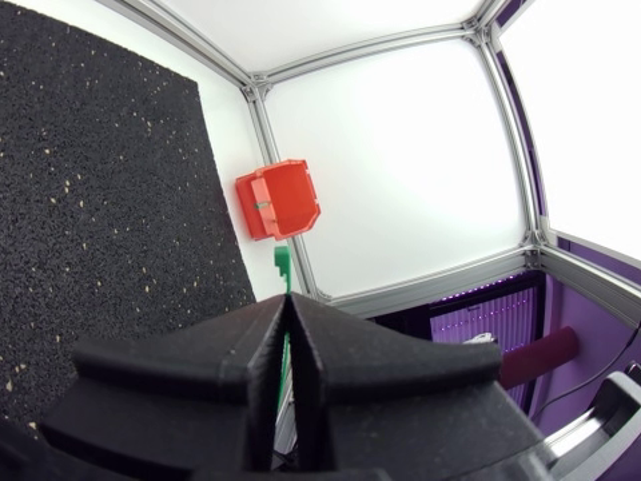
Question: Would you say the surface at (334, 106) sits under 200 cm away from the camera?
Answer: Yep

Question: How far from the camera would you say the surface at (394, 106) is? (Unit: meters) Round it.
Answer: 0.80 m or so.

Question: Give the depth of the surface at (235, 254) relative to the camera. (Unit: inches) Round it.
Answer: That's 20 in.

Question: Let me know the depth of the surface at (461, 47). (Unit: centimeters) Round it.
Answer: I'd estimate 73 cm.

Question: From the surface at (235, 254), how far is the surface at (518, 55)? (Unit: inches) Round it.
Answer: Straight line: 35 in.

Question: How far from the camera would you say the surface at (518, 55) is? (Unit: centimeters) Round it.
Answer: That's 59 cm.

